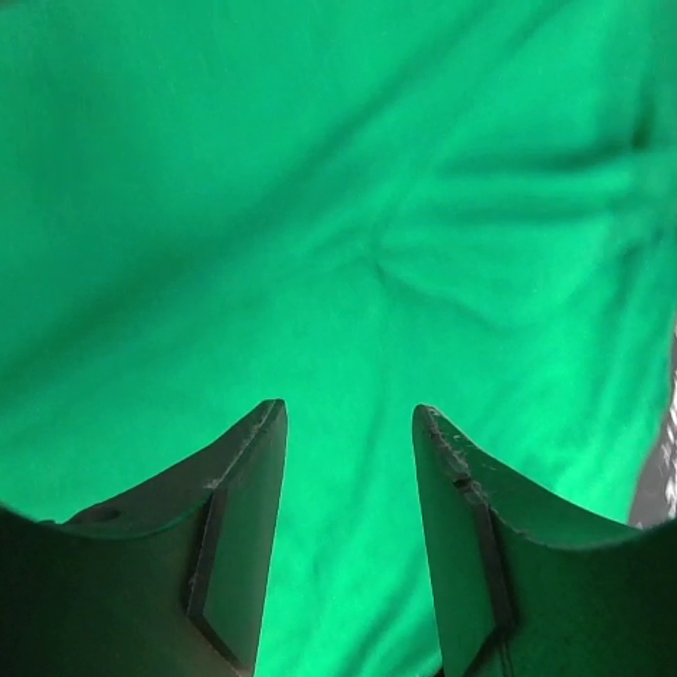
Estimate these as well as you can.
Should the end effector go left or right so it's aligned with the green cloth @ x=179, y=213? Left, as far as I can tell.
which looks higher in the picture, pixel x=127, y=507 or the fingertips In the picture, the fingertips appear higher than pixel x=127, y=507.
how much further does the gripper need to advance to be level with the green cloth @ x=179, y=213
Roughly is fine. Something like 6 cm.
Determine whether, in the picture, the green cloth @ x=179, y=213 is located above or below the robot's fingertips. The green cloth @ x=179, y=213 appears above the robot's fingertips in the picture.
